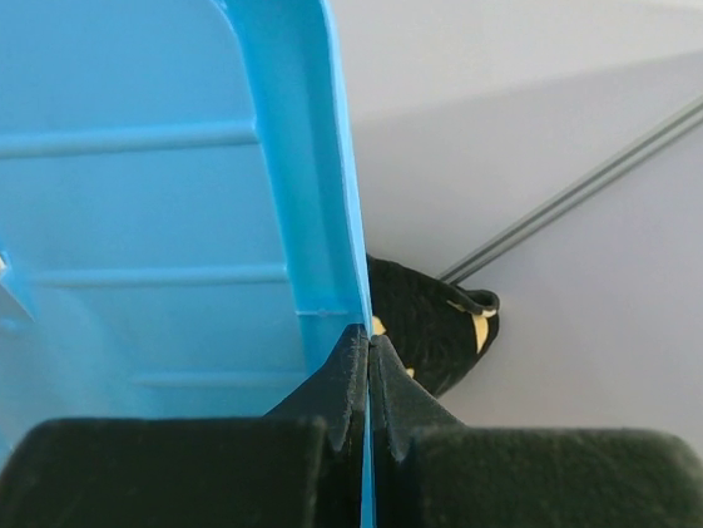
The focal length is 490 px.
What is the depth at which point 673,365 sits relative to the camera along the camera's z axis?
0.714m

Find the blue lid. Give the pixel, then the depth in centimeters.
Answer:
(149, 200), 15.2 centimeters

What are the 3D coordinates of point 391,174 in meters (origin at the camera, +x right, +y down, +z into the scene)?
(0.054, -0.118, 0.655)

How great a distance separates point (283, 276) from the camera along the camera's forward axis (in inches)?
6.03

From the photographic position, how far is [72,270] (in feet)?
0.542

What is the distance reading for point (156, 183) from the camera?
14.9 cm

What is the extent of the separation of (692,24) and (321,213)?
0.676 metres

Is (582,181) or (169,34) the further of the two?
(582,181)

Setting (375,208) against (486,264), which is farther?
(486,264)

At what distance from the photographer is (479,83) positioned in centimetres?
56.1

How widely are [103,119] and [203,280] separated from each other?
0.179 feet

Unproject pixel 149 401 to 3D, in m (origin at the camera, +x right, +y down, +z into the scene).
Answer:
(-0.074, 0.051, 0.180)

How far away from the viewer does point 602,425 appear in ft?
2.515

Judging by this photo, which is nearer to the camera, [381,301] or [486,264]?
[381,301]

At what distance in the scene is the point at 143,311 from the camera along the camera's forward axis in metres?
0.167

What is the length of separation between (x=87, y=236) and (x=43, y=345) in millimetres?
48

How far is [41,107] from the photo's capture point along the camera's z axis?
143 millimetres

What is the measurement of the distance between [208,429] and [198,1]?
12.2 centimetres
